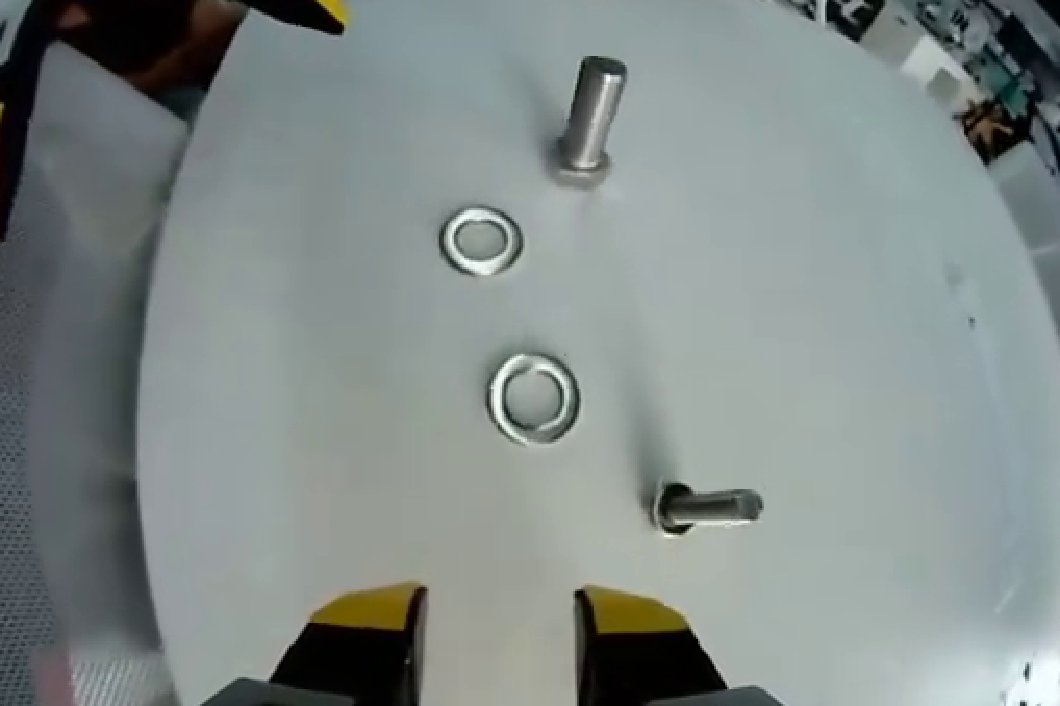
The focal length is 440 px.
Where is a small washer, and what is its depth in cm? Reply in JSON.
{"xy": [475, 265], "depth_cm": 17.8}
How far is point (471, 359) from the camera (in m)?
0.169
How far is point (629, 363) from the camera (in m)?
0.169
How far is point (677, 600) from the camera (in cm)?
14.6
